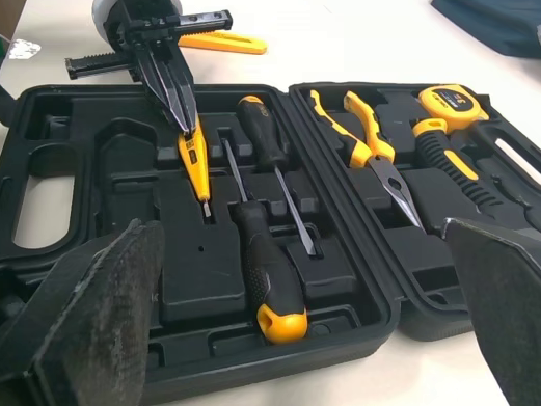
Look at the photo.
From where the camera stands, is the spot at 489,211 or the spot at 349,377 closer?
Answer: spot at 349,377
Of the yellow utility knife and the spot at 520,165, which has the smaller depth?
Answer: spot at 520,165
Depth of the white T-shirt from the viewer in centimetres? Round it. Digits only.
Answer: can't see any white T-shirt
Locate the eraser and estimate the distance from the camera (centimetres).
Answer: not found
Distance of the spot at 261,146 from the lens in centimetres? Round it. Digits only.
Answer: 28
